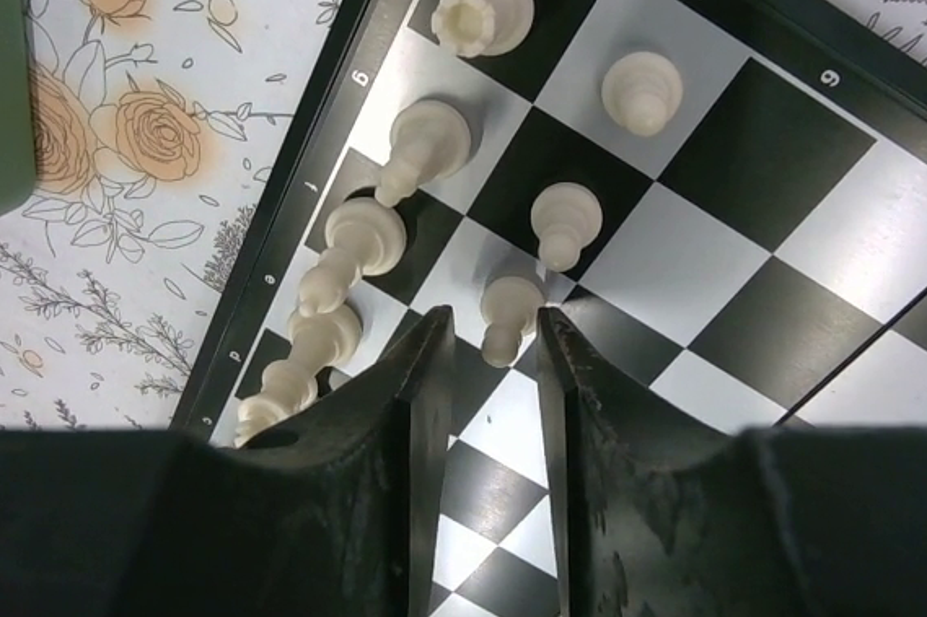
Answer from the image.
Input: If the photo were mistakenly rotated 180 degrees and then flipped left-to-right, which side of centre would the board at column 797, row 262 be on, right or left?
Output: right
Input: If I poke the board at column 797, row 262 on its left side, will it slide toward the centre of the photo?
Output: no
